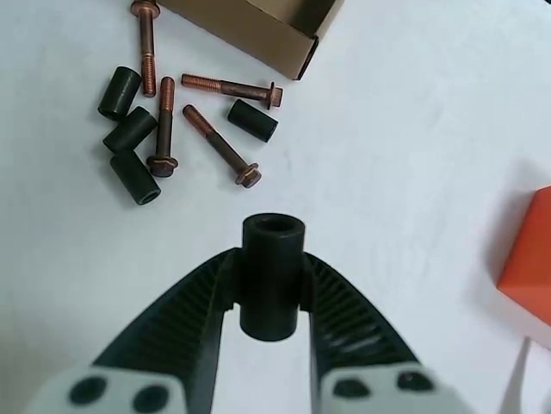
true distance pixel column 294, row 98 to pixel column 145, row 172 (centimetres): 13.0
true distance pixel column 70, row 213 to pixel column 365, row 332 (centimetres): 22.5
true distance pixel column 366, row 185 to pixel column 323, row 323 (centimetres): 21.8
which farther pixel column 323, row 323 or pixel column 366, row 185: pixel column 366, row 185
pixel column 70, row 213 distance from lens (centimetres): 25.3
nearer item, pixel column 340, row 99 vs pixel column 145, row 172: pixel column 145, row 172
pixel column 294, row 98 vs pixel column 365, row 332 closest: pixel column 365, row 332
